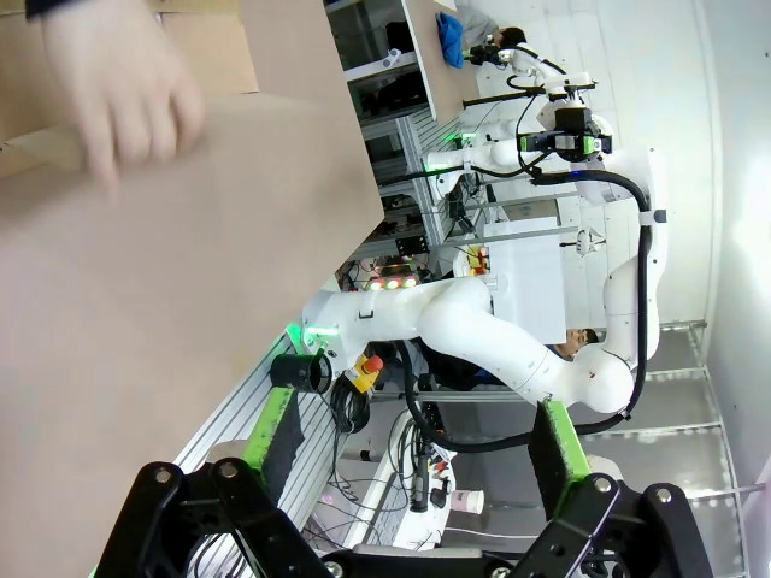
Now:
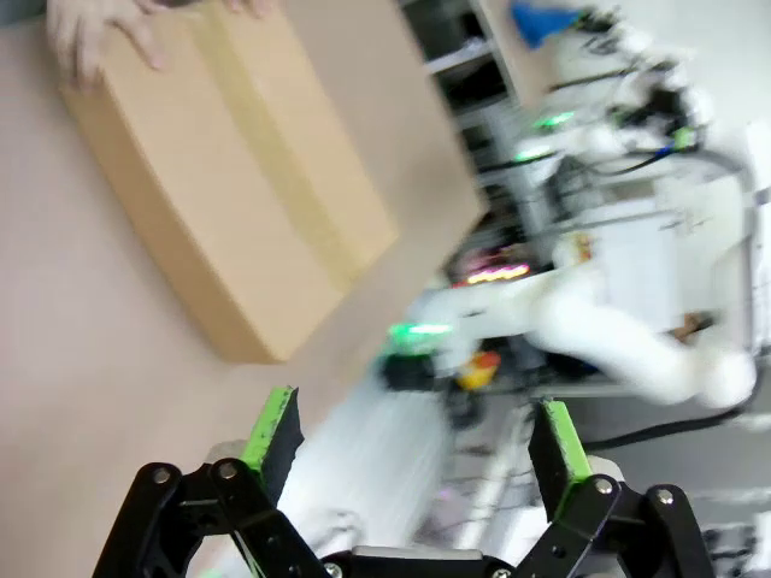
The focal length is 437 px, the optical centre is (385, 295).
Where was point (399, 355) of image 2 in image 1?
[286, 356]
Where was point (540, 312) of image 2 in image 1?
[435, 317]
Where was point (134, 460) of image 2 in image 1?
[34, 443]
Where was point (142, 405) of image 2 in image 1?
[43, 387]
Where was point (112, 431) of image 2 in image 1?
[14, 413]
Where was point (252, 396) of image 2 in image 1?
[148, 385]
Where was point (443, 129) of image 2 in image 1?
[353, 135]
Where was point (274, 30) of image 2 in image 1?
[203, 24]
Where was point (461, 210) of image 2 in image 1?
[362, 215]
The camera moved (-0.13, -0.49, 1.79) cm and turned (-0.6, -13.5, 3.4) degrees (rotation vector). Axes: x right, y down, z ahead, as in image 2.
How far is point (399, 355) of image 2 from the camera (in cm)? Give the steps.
In image 1: (286, 356)
Lens distortion: small
With the camera's turn undone = (286, 356) rotated by (0.6, 13.5, -3.4) degrees = (394, 353)
Parallax in x = 394 - 399 = -5 px, too small to triangulate
Depth ≈ 87.3 cm
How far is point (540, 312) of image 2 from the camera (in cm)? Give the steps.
In image 1: (435, 317)
Lens distortion: small
With the camera's turn undone = (435, 317) rotated by (0.6, 13.5, -3.4) degrees = (545, 307)
Parallax in x = 545 - 540 = 5 px, too small to triangulate
Depth ≈ 75.2 cm
